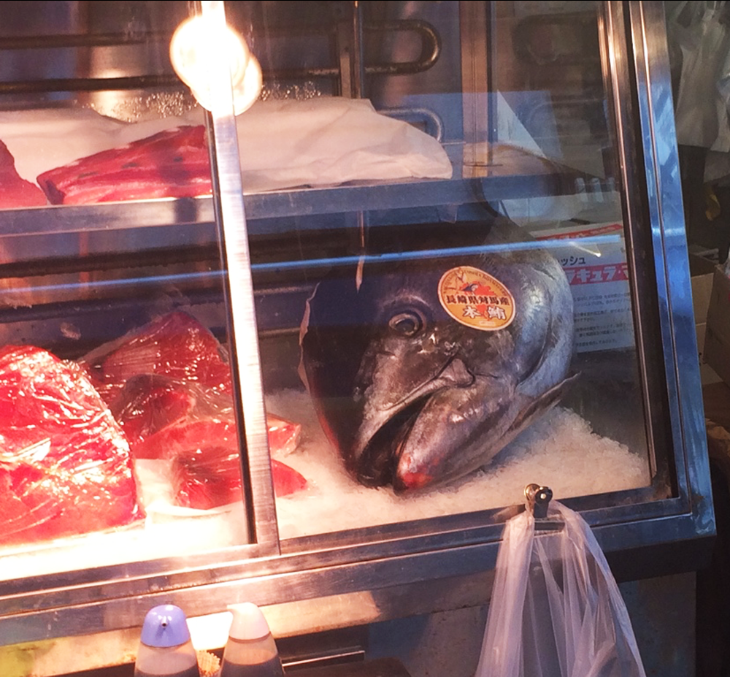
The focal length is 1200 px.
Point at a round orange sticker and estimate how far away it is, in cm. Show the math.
Location: (476, 299)
Edges: (441, 278), (512, 319)
Size in pixels = √((512 - 441)² + (319 - 278)²) = 82 px
True size ≈ 8.7 cm
Distance = focal length · true size / size in pixels = 1200 · 8.7 / 82 = 127.3 cm
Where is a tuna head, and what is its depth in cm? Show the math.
Location: (439, 363)
Edges: (327, 429), (568, 288)
Size in pixels = √((568 - 327)² + (429 - 288)²) = 279 px
True size ≈ 29.2 cm
Distance = focal length · true size / size in pixels = 1200 · 29.2 / 279 = 125.6 cm
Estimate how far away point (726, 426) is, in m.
1.42
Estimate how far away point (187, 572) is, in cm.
108.3
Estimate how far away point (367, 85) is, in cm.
148.4
